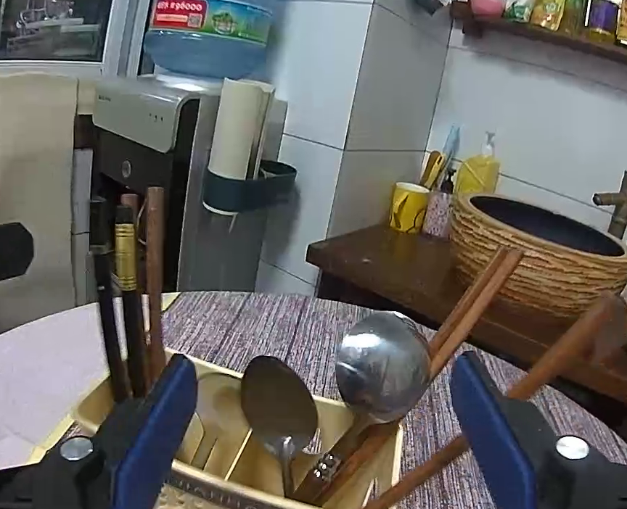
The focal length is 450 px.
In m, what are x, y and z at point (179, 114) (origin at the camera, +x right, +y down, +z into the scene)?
(-0.224, -0.233, 0.697)

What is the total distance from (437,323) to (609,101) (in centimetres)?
68.5

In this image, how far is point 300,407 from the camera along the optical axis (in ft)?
0.637

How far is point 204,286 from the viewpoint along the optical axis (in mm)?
913

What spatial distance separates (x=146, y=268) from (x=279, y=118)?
750 mm

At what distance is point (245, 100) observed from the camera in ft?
2.282

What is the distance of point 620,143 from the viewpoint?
84.1 cm

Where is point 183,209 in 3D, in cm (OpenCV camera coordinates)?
(-23.5, -8.2, 78.6)

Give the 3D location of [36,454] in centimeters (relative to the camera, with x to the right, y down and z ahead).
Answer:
(-22.3, 16.2, 28.2)

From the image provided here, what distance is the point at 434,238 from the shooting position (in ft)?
3.386

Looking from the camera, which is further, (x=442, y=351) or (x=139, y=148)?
(x=139, y=148)

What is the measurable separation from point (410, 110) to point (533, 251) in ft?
1.674

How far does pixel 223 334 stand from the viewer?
507 millimetres

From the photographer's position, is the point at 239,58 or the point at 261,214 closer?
the point at 239,58

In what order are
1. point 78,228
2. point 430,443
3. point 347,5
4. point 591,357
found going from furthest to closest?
1. point 78,228
2. point 347,5
3. point 591,357
4. point 430,443

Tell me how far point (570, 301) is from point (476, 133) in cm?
56.6

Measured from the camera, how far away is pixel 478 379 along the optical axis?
96mm

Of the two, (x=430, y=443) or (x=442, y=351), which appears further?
(x=430, y=443)

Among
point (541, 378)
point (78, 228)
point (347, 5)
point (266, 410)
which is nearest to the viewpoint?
point (541, 378)

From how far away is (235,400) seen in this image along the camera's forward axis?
21.9cm

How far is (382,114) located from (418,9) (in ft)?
0.876

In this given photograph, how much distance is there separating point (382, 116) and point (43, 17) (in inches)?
31.39

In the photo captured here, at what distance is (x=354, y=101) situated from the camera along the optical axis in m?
0.816
